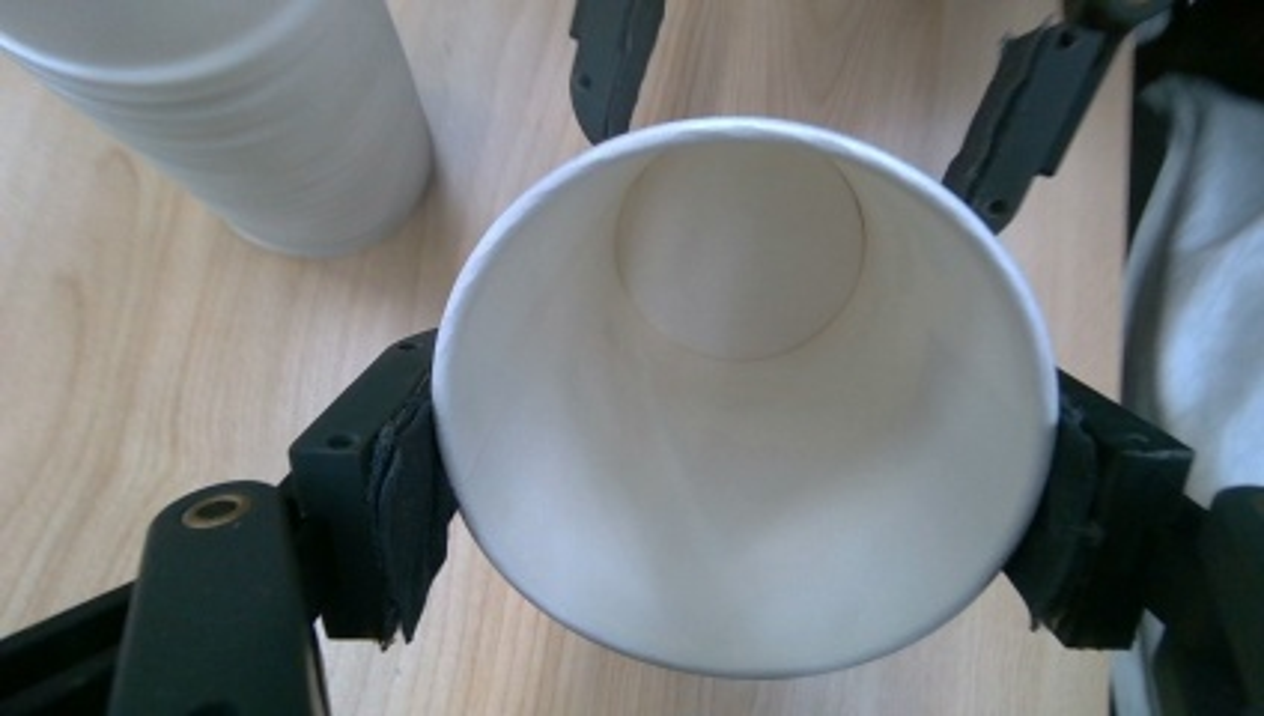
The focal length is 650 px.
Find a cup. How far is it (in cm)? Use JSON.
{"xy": [740, 389], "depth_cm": 12.3}
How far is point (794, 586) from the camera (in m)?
0.09
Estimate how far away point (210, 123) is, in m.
0.13
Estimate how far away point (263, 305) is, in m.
0.20
